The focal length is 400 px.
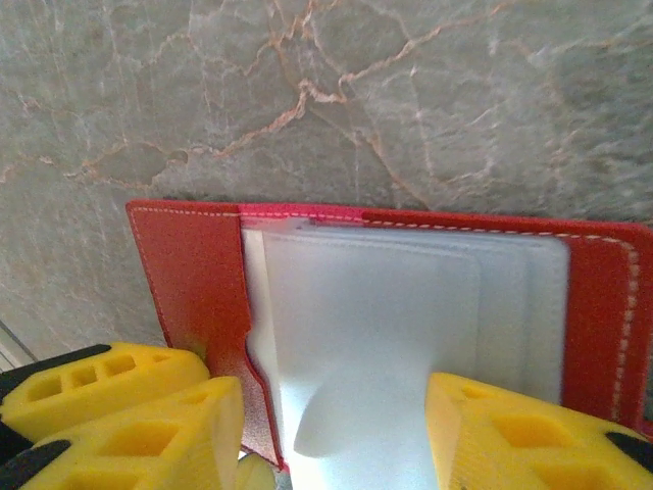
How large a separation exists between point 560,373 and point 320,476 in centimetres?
9.2

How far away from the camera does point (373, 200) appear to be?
0.327 feet

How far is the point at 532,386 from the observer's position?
0.283 ft

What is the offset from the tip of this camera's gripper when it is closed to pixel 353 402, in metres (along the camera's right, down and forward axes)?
(0.006, 0.011, 0.022)

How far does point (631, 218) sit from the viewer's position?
0.071 meters

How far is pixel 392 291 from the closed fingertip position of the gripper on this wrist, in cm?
2.7

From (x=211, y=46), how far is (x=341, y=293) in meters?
0.080

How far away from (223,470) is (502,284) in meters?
0.068

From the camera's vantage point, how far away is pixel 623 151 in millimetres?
69

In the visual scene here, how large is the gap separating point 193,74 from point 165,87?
0.015 m

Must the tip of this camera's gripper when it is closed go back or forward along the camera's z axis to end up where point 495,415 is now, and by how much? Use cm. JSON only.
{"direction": "back", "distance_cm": 2.3}

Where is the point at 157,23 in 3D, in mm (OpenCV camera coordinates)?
(-55, -69, 125)

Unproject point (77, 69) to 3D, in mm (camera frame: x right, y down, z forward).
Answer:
(-102, -69, 158)

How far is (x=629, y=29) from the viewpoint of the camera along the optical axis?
6.4cm

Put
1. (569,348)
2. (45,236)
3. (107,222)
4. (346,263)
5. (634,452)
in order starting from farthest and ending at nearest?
1. (45,236)
2. (107,222)
3. (346,263)
4. (569,348)
5. (634,452)

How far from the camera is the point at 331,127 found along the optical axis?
0.100 meters

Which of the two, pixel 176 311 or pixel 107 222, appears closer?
pixel 176 311

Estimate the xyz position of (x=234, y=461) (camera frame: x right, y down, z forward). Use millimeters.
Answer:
(-21, 48, 87)

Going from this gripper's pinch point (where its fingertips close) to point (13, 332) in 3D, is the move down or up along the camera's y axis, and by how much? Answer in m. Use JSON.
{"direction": "down", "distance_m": 0.039}

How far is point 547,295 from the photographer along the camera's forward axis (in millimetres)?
78

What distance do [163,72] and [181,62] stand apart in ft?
0.033

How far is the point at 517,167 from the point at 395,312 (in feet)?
0.139

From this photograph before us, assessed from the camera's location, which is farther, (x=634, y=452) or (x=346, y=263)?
(x=346, y=263)

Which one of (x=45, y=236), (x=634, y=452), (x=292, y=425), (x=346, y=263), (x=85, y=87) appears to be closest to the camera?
(x=634, y=452)

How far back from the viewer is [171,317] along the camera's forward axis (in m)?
0.163

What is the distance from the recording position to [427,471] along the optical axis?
10.9 cm

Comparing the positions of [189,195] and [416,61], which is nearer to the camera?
[416,61]
